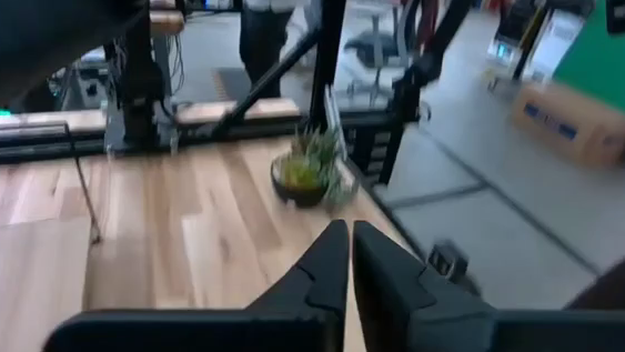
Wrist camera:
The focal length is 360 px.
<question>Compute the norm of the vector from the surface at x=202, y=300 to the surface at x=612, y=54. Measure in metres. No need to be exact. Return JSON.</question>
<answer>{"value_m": 3.6}</answer>
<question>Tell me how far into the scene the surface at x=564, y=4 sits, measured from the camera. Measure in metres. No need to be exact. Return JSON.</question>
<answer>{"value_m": 3.2}</answer>
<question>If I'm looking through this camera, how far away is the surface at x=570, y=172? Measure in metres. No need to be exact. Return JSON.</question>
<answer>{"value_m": 2.6}</answer>
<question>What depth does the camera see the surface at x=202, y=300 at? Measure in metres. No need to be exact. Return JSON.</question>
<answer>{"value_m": 0.5}</answer>
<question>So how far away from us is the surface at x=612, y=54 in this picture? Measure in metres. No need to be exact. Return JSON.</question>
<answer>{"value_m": 2.7}</answer>
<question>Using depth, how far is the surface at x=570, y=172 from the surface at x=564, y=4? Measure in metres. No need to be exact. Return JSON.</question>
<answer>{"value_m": 1.7}</answer>
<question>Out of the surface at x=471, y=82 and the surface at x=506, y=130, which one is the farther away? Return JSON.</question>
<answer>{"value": "surface at x=471, y=82"}</answer>
